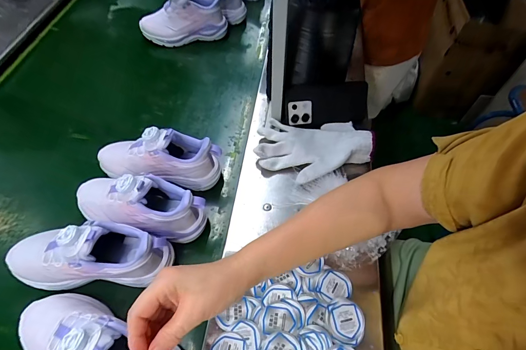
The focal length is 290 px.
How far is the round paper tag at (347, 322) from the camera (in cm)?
39.2
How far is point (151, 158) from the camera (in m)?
0.460
